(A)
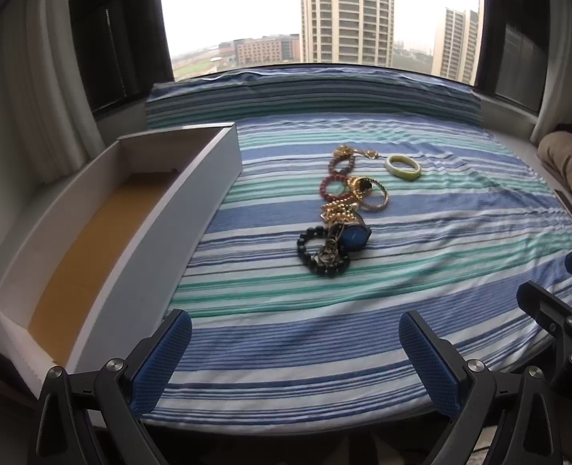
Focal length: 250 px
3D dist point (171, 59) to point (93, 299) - 83.0 cm
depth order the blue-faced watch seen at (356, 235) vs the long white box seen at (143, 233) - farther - The blue-faced watch
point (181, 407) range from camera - 19.0 cm
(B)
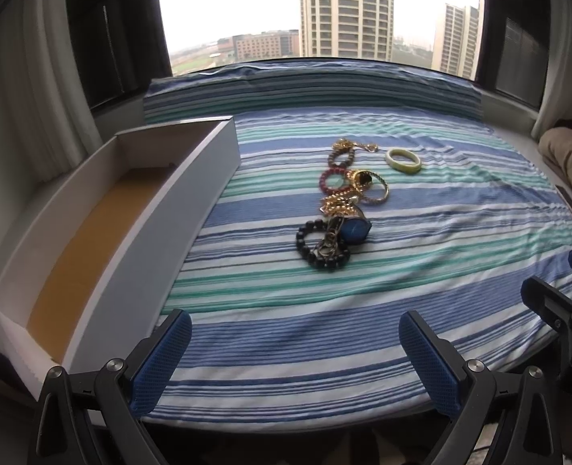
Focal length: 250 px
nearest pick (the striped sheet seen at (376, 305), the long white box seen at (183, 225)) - The striped sheet
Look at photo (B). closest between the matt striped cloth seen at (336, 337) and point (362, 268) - The matt striped cloth seen at (336, 337)
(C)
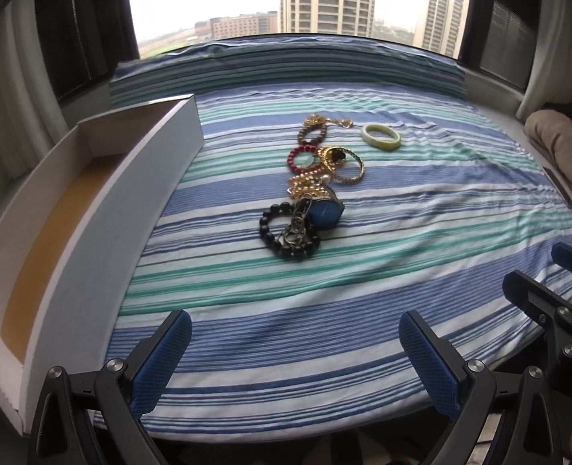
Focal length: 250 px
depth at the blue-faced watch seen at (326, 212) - 26.8 cm
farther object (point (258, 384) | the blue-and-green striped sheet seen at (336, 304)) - The blue-and-green striped sheet seen at (336, 304)
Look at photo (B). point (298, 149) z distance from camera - 48.8 cm
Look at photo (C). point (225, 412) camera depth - 16.7 cm
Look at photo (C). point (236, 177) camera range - 35.1 cm
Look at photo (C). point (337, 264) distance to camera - 25.9 cm
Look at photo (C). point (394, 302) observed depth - 22.8 cm
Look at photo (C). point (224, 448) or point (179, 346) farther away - Point (224, 448)
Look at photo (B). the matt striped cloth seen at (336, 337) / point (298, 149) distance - 37.5 cm
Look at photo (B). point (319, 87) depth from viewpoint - 64.6 cm
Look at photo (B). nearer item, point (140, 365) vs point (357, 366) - Point (140, 365)
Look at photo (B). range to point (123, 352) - 19.3 cm
